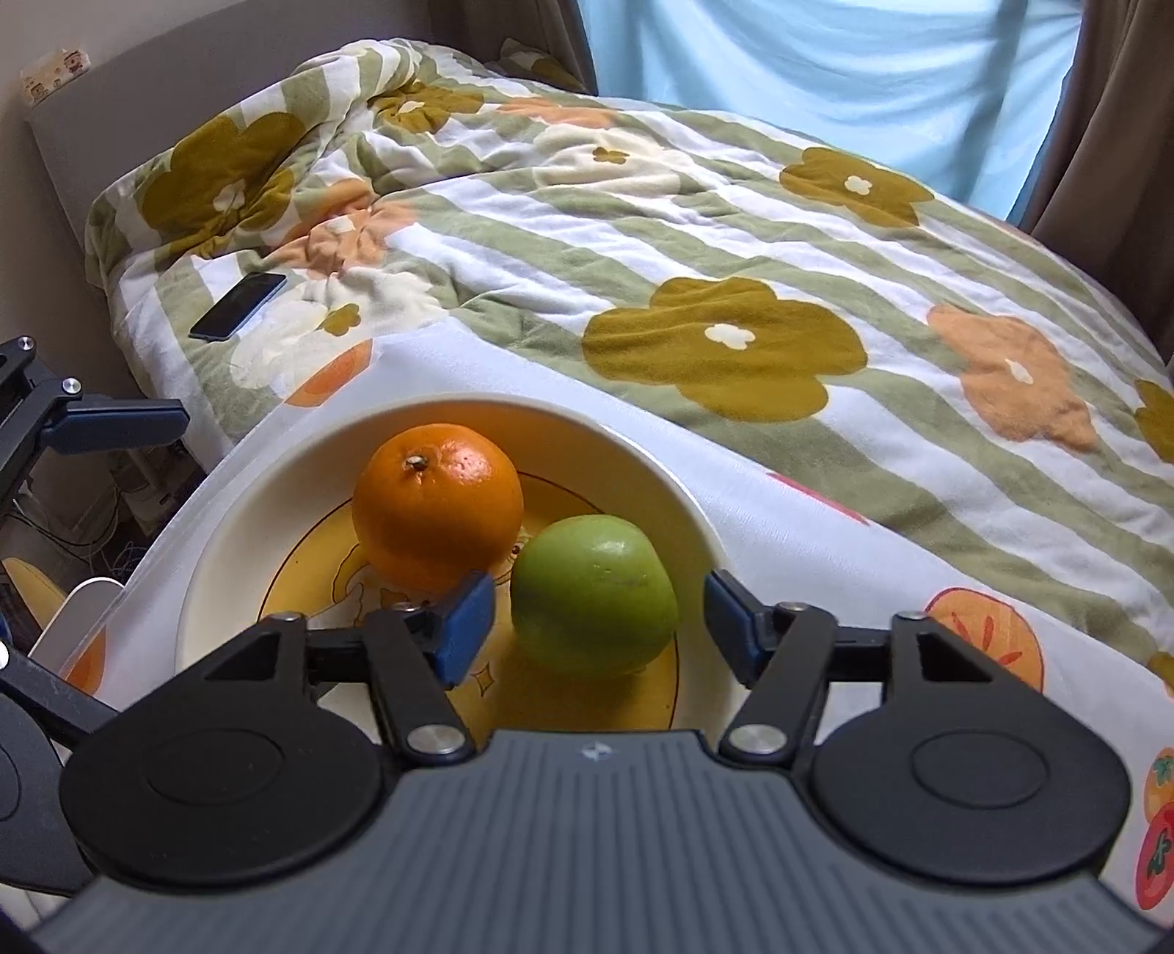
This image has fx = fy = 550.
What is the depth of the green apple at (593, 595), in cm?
16.3
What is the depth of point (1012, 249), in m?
0.72
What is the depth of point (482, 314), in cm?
61.3
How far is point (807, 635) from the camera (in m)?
0.08
